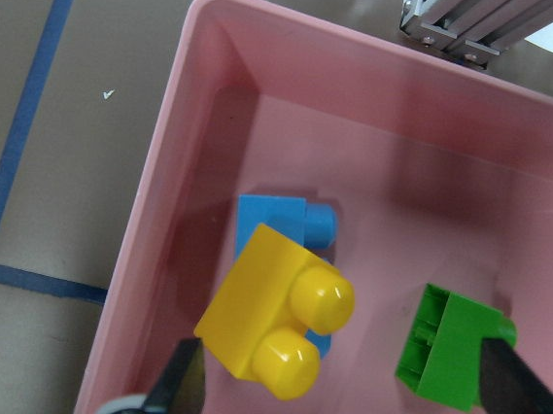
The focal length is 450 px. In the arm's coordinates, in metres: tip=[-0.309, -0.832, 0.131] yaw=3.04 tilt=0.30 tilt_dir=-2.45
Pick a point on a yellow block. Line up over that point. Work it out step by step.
Yellow block: at (279, 292)
Where the gripper would land: (324, 324)
Offset right in the image ~ -0.018 m
Offset up in the image ~ 0.013 m
Image right, in the arm's axes = (cos(yaw), sin(yaw)) = (cos(3.04), sin(3.04)) = (-0.995, 0.101)
Image up, in the arm's axes = (-sin(yaw), cos(yaw)) = (-0.101, -0.995)
Move = offset right * image right + offset up * image up = -0.018 * (-0.995, 0.101) + 0.013 * (-0.101, -0.995) = (0.017, -0.015) m
New position = tip + move = (-0.309, -0.832) + (0.017, -0.015) = (-0.292, -0.847) m
Distance to move = sqrt(0.017**2 + (-0.015)**2) = 0.023 m
Lined up to begin with (within 0.02 m)? 0.023 >= 0.02, so no
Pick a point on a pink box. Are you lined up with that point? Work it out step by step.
Pink box: at (468, 183)
Where the gripper would land: (324, 324)
Offset right in the image ~ 0.125 m
Offset up in the image ~ 0.070 m
Image right, in the arm's axes = (cos(yaw), sin(yaw)) = (cos(3.04), sin(3.04)) = (-0.995, 0.101)
Image up, in the arm's axes = (-sin(yaw), cos(yaw)) = (-0.101, -0.995)
Move = offset right * image right + offset up * image up = 0.125 * (-0.995, 0.101) + 0.070 * (-0.101, -0.995) = (-0.131, -0.057) m
New position = tip + move = (-0.309, -0.832) + (-0.131, -0.057) = (-0.440, -0.889) m
Distance to move = sqrt((-0.131)**2 + (-0.057)**2) = 0.143 m
Lined up (within 0.02 m)? 0.143 >= 0.02, so no
